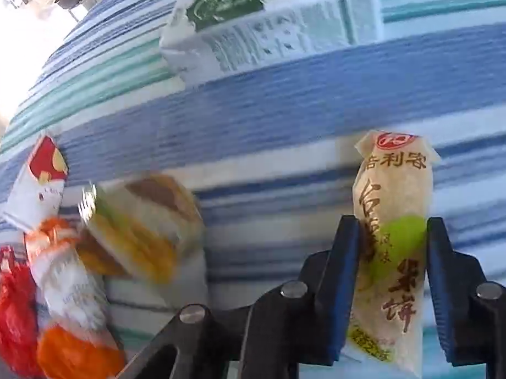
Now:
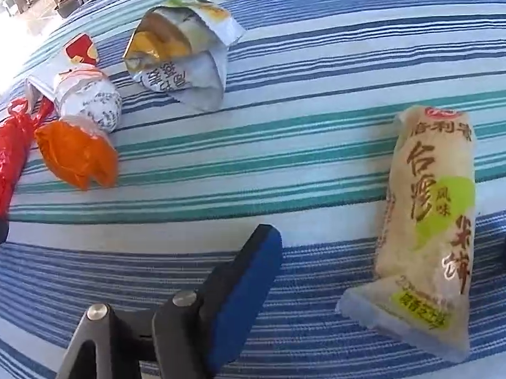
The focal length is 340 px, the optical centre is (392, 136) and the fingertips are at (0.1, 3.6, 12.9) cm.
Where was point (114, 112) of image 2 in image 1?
[98, 312]
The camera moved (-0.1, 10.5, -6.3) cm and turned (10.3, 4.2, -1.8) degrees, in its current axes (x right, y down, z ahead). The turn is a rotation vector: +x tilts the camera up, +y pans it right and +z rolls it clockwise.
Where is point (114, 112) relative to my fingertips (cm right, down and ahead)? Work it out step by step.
Match in image 1: (98, 312)
Lens distortion: too large to triangulate
Estimated depth ≈ 13.7 cm
Right of the camera ≈ -15.0 cm
Down from the camera ≈ -1.3 cm
From the fingertips = (right, down, depth) - fingertips = (-15.0, -1.3, 13.7) - (0.1, 3.6, 12.9) = (-15.1, -4.9, 0.8) cm
Between the fingers? no
